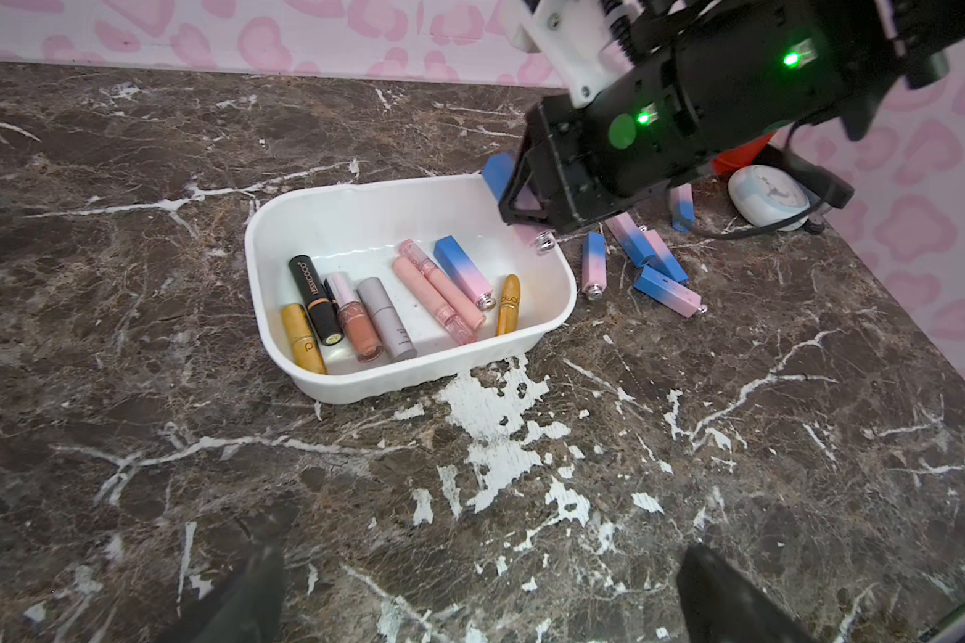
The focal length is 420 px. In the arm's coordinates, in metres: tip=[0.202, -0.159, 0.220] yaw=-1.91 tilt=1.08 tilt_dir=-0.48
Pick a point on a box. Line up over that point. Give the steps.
Box: at (403, 377)
Going straight down, the gripper lands at: (401, 603)
Gap right in the image ≈ -0.016 m
Gap up in the image ≈ 0.128 m
Image right, in the arm's axes = (cos(yaw), sin(yaw)) = (cos(-1.91), sin(-1.91)) = (-0.333, -0.943)
Image up, in the arm's axes = (-sin(yaw), cos(yaw)) = (0.943, -0.333)
Move = gap right × image right + gap up × image up = -0.016 × (-0.333, -0.943) + 0.128 × (0.943, -0.333) = (0.126, -0.028) m
New position = tip + move = (0.202, -0.159) + (0.126, -0.028) = (0.328, -0.187) m
Length of the move = √(0.126² + (-0.028)²) = 0.129 m
Already lined up (within 0.02 m)? 0.129 ≥ 0.02, so no
